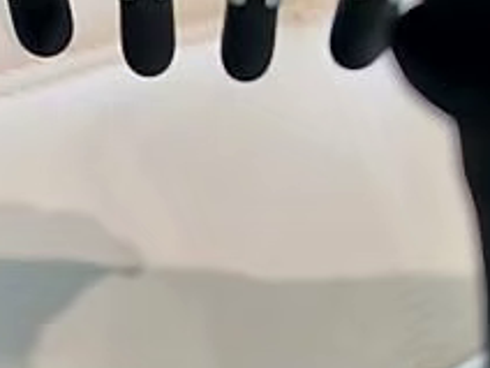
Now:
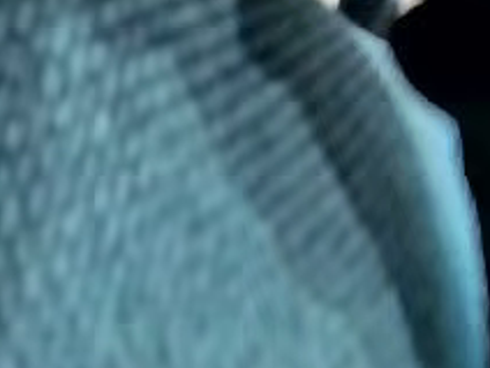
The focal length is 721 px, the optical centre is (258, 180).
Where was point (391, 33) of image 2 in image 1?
on the gripper
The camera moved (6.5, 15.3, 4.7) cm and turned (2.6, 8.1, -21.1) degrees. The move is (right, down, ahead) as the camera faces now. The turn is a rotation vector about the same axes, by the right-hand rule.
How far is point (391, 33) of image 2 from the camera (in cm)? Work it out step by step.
Same point in image 1: it moves with the camera, so can't triangulate
Estimated depth: about 6.8 cm
